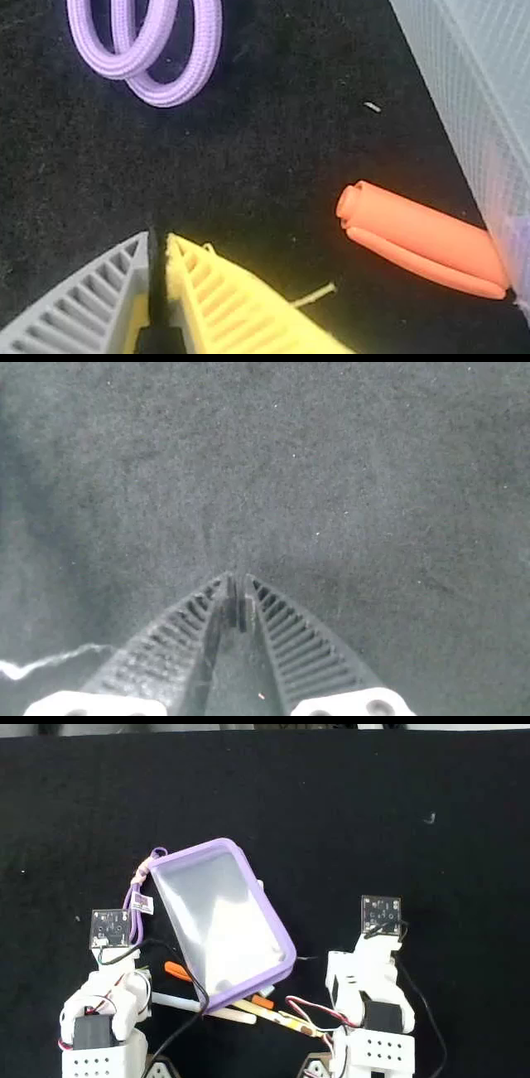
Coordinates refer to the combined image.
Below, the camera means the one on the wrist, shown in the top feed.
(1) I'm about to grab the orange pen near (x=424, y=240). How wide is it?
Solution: 1.5 cm
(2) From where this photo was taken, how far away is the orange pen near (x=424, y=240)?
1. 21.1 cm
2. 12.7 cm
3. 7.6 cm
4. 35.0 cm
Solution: 2
